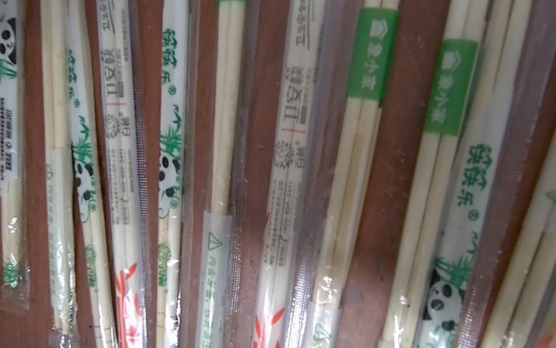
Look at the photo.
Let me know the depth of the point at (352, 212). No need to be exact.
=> 5 inches
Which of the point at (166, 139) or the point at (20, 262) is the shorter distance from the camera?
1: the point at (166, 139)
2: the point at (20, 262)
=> 1
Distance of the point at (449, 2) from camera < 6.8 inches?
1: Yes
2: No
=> 1
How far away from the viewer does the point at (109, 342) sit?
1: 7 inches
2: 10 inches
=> 1
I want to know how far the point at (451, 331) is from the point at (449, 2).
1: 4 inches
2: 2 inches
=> 1
